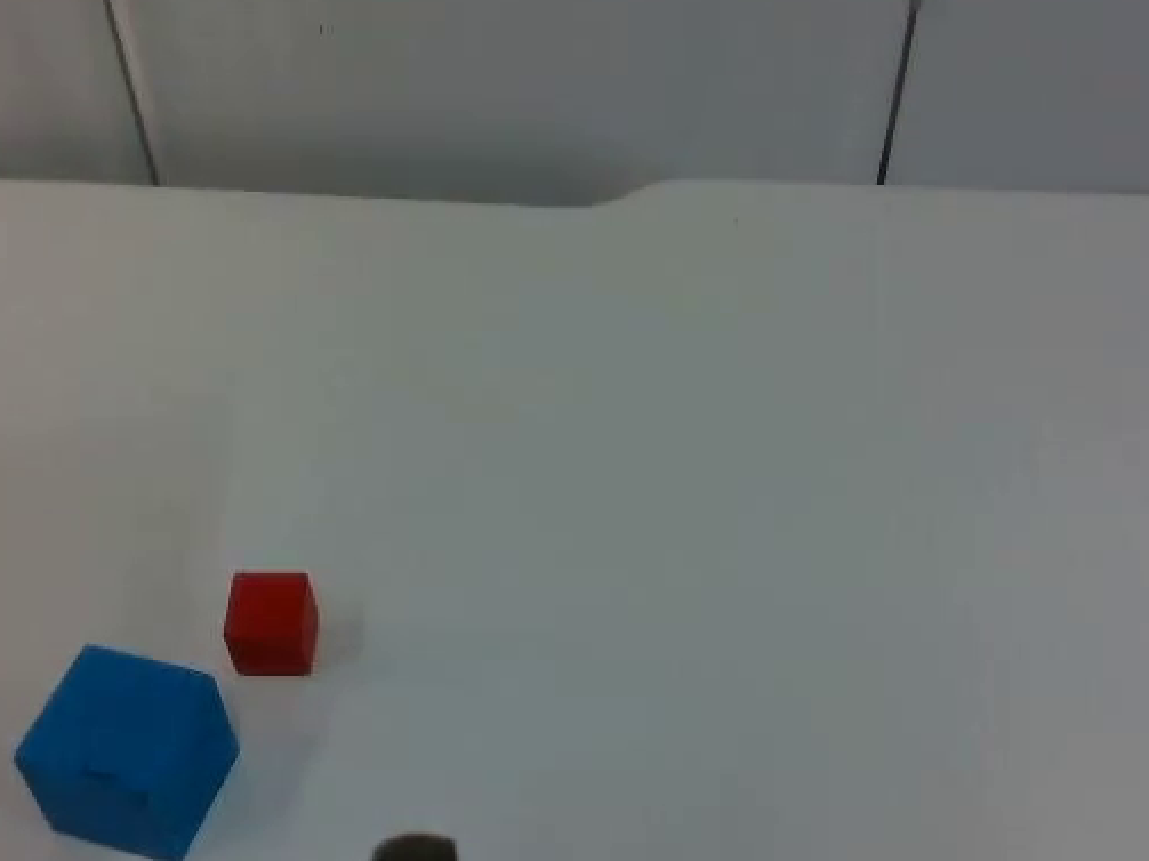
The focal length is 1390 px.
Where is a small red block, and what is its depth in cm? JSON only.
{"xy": [272, 617], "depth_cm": 53.1}
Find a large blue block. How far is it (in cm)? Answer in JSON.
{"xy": [124, 759], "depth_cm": 46.5}
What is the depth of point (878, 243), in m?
0.731
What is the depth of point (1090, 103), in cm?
72.2
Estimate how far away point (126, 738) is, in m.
0.470
